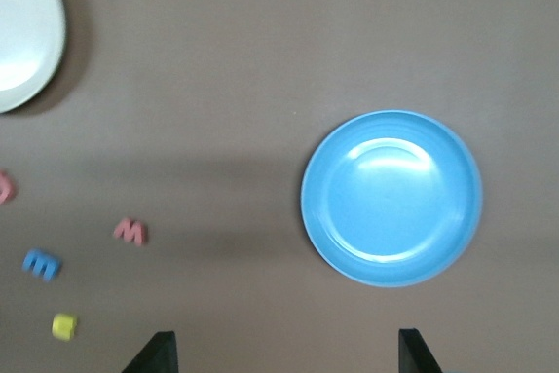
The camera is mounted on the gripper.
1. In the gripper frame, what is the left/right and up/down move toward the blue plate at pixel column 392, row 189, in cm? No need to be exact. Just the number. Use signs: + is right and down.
[10, -4]
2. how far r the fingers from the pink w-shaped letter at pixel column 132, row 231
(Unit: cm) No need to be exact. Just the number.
35
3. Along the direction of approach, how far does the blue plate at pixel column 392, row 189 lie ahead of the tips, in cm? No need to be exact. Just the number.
28
